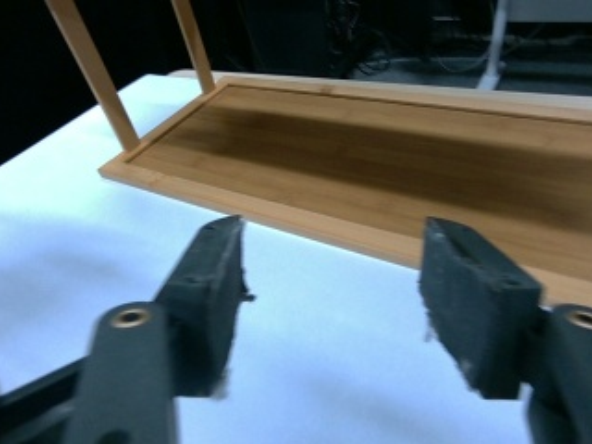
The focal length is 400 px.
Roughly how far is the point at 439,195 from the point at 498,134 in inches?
3.95

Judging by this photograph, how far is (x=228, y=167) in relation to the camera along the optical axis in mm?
386

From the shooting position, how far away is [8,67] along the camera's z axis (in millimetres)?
985

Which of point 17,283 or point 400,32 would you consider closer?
point 17,283

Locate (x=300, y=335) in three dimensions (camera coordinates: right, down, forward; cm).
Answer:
(0.3, 7.1, 24.9)

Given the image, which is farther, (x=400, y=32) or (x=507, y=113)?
(x=400, y=32)

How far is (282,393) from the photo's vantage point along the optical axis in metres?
0.225

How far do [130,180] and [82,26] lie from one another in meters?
0.140

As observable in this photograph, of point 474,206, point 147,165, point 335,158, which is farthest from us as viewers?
point 147,165

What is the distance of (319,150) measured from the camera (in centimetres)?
38.3

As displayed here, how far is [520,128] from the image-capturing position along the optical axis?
1.172ft

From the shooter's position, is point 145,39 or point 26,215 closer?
point 26,215

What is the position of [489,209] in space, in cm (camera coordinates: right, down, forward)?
(14.1, -0.9, 29.2)

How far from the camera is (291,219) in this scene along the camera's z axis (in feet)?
1.030

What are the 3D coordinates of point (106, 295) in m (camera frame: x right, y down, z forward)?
(-0.142, 0.055, 0.298)

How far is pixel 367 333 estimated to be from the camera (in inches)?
9.56

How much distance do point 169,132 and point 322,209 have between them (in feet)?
0.765

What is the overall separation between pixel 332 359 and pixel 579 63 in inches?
79.26

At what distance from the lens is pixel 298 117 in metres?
0.434

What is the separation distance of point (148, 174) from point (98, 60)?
113 millimetres

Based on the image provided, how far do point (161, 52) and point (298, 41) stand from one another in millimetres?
574

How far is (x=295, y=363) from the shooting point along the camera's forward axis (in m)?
0.236

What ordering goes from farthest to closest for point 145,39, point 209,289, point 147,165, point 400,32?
point 400,32 > point 145,39 > point 147,165 > point 209,289
